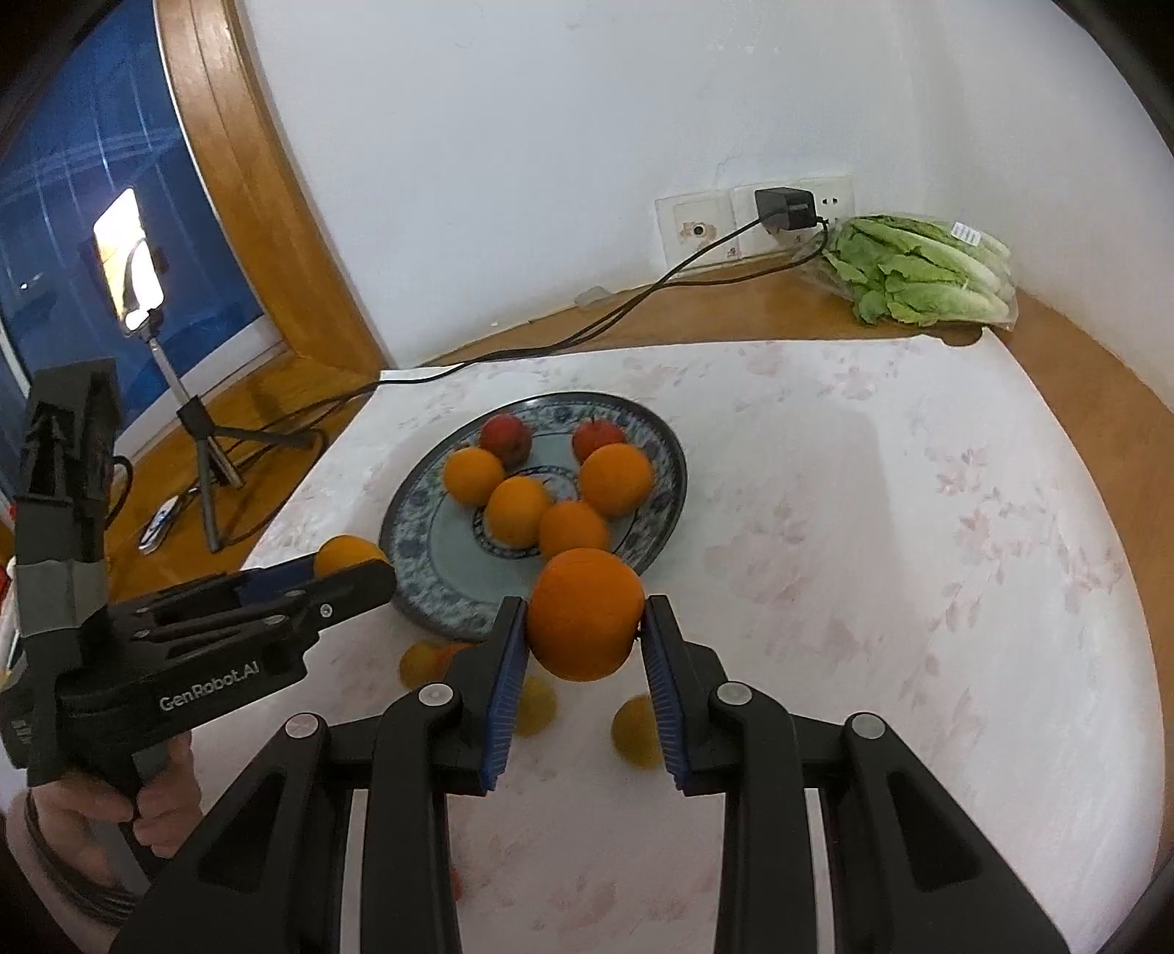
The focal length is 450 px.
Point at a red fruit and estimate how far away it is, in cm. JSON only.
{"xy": [507, 439], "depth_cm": 25.8}
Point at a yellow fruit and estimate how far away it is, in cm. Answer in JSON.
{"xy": [470, 475], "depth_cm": 24.2}
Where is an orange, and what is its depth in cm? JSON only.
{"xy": [585, 610], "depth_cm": 10.5}
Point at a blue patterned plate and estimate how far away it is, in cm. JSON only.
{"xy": [454, 574], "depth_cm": 22.7}
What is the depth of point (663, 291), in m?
0.43
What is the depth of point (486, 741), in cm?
6.9
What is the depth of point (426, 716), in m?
0.07
